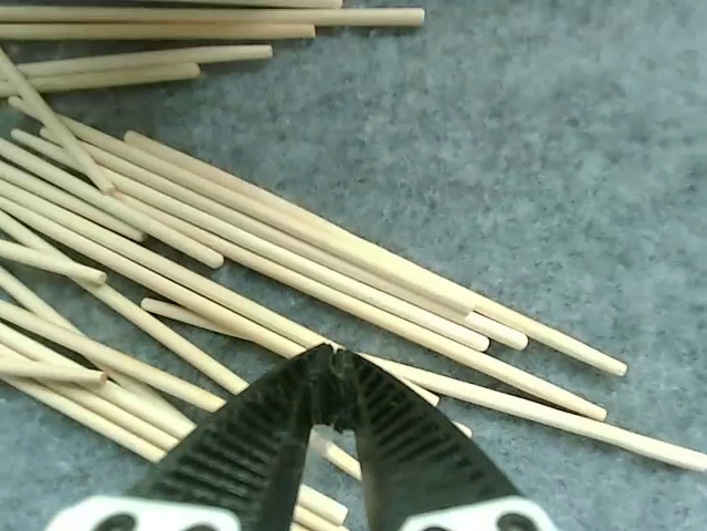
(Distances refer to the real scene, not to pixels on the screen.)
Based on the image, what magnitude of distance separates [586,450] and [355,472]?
2.94 inches

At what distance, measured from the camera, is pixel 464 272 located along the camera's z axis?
17.2 centimetres

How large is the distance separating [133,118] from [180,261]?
0.060 m

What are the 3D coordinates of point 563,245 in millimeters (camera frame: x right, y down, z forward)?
(67, -7, 171)

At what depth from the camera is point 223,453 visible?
0.289ft

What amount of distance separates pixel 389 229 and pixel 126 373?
0.102m

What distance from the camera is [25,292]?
18.2cm

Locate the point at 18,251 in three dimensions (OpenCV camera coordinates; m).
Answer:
(-0.124, -0.005, 0.178)

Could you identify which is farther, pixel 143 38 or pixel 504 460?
pixel 143 38

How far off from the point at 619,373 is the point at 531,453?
3.8 centimetres

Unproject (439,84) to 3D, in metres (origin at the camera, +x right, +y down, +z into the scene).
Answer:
(0.026, -0.066, 0.181)

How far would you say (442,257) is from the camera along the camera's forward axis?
173mm

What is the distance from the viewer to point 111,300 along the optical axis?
176 mm

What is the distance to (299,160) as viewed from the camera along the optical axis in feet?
0.599

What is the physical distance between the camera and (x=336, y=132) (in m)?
0.183

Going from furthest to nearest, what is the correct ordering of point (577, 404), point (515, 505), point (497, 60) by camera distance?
point (497, 60) → point (577, 404) → point (515, 505)

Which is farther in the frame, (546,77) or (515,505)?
(546,77)

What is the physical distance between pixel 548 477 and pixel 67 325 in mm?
173

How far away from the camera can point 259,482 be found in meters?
0.082

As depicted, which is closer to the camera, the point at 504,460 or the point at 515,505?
the point at 515,505

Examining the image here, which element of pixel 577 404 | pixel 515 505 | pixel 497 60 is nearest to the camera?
pixel 515 505

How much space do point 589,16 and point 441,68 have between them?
2.20 inches

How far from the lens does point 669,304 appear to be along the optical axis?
0.164 m
